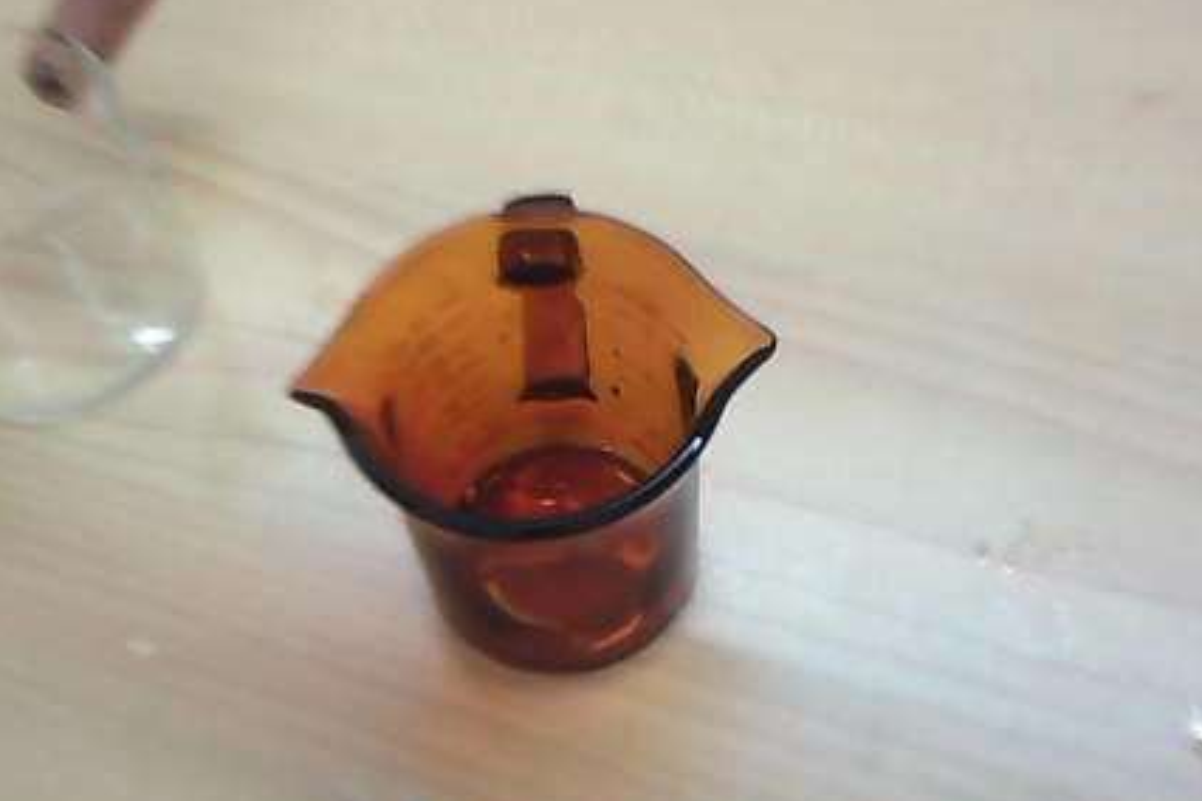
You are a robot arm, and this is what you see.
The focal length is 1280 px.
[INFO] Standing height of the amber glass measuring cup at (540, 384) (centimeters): 6
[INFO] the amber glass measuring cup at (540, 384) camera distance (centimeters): 23
